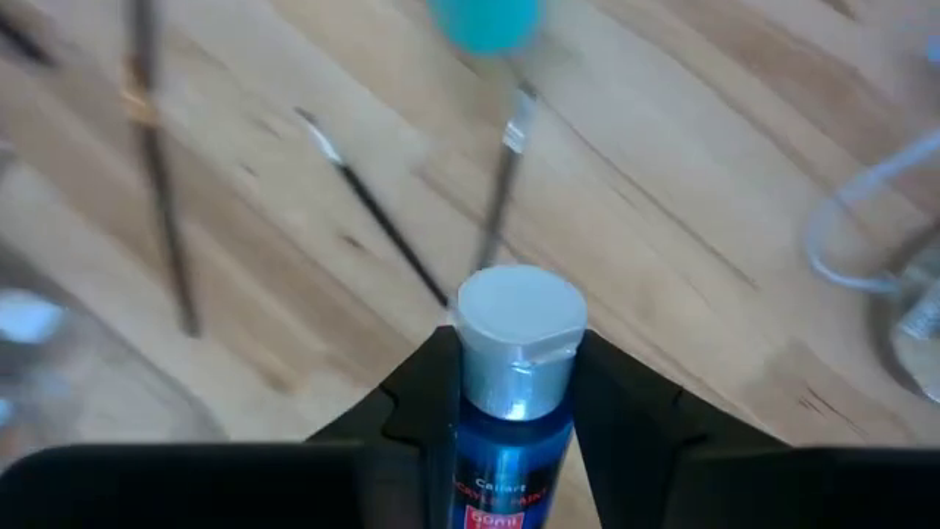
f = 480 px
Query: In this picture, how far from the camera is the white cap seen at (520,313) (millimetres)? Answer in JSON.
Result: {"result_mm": 96}
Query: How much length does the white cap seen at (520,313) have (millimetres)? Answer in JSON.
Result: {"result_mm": 33}
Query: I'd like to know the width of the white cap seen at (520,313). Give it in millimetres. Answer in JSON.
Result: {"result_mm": 23}
